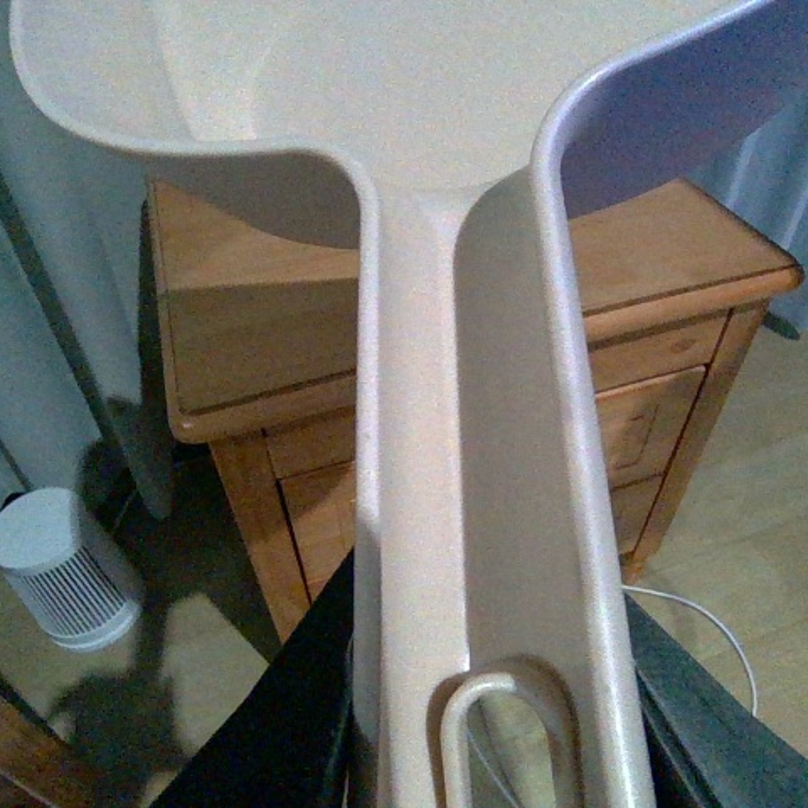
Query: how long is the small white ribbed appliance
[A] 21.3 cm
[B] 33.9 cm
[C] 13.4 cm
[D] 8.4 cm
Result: A
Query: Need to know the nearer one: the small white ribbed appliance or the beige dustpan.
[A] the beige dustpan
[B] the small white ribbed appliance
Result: A
